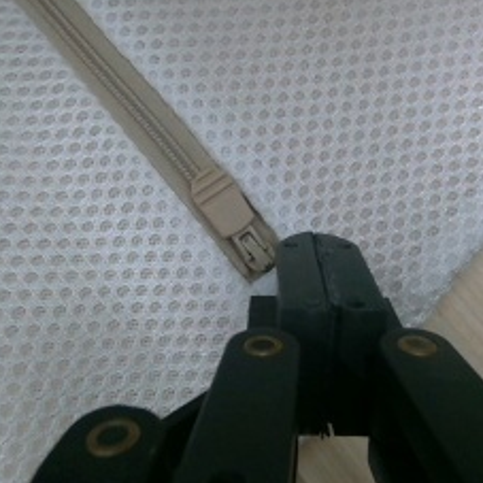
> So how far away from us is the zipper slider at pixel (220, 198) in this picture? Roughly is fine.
10 centimetres
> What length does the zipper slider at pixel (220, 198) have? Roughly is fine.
3 centimetres
